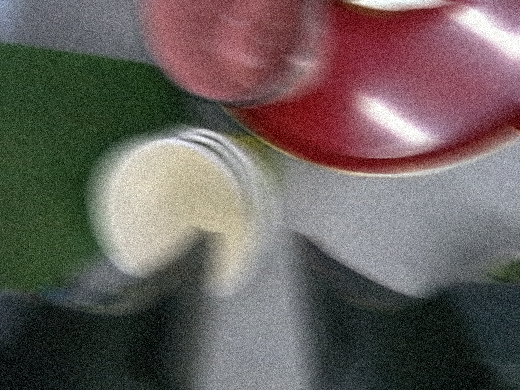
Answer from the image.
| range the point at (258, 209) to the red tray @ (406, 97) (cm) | 16.0 |
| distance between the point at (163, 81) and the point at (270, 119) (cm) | 9.0 |
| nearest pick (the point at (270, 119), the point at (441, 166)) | point at (441, 166) |
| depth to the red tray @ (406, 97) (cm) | 24.4 |
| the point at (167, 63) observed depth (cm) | 16.2 |
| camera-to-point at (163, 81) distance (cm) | 23.8 |
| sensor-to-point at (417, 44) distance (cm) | 23.3 |
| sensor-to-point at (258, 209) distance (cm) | 16.8 |
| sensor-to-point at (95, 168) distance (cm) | 18.0 |
